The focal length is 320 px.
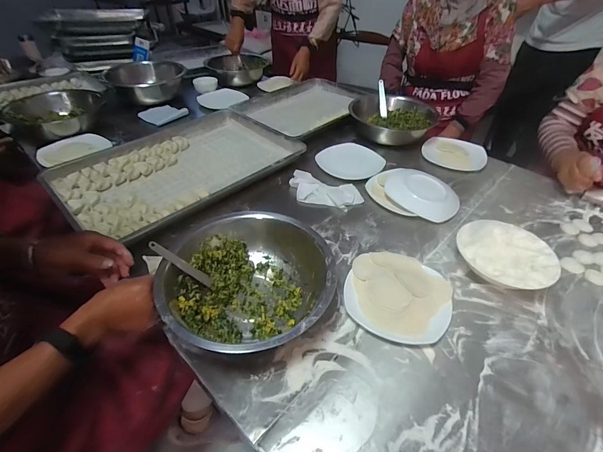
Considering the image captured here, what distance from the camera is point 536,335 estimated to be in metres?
0.537

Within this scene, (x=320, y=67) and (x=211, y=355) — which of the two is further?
(x=320, y=67)

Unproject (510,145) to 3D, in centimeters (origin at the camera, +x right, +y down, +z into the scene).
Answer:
(119.5, -45.9, 183.7)

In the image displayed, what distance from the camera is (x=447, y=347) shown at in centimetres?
51.7

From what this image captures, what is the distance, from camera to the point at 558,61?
151.7 cm

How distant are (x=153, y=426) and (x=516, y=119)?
2100 millimetres

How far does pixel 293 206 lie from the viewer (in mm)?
802

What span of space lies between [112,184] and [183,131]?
294 mm

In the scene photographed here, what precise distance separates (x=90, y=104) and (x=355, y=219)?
0.926 meters

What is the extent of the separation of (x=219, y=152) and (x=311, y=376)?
2.315 ft

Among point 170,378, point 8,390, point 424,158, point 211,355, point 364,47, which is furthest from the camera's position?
point 364,47

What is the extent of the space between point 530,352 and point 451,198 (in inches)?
15.09

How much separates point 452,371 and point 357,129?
0.805m

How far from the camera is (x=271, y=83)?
56.22 inches

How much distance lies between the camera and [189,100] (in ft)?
4.184

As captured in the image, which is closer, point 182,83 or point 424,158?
point 424,158

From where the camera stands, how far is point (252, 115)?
1.195 m

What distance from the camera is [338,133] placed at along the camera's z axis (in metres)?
1.135

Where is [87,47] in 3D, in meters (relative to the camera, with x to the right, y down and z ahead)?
(-1.031, -0.859, 1.544)

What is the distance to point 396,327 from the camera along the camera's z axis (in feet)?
1.749

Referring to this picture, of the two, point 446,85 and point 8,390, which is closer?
point 8,390

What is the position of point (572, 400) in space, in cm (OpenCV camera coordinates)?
(39.1, 25.2, 46.3)

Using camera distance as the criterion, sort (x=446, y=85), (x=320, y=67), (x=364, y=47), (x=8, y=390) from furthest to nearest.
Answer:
1. (x=364, y=47)
2. (x=320, y=67)
3. (x=446, y=85)
4. (x=8, y=390)
